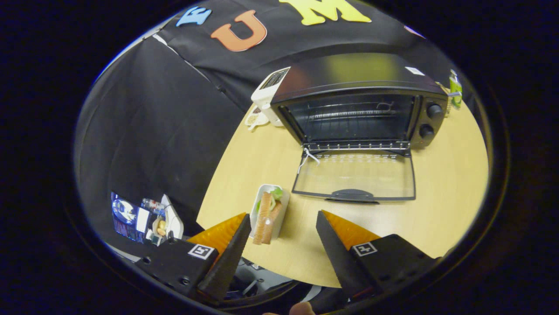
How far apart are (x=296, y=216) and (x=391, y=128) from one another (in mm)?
351

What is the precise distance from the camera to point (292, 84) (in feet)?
0.795

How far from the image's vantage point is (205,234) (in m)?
0.086

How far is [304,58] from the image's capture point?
1.662 feet

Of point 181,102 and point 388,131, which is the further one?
point 181,102

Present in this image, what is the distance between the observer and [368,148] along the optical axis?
27.9 centimetres

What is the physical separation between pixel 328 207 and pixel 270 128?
39.7 centimetres

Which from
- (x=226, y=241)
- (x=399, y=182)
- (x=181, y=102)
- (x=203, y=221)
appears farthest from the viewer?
(x=181, y=102)

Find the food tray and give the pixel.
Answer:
[269, 212]

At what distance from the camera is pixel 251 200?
1.294 feet

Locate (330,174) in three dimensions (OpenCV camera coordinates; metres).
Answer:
(0.114, 0.042, 0.325)

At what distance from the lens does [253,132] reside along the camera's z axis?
23.01 inches

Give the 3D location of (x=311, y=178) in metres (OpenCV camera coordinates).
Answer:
(0.070, 0.056, 0.347)

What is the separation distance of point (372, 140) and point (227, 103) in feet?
3.290

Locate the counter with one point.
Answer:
[445, 175]

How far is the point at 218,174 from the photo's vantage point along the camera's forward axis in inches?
21.52

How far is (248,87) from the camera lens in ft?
2.469

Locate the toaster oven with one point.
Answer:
(356,111)

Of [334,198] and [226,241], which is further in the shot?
[334,198]

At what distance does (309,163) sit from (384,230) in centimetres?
27.4
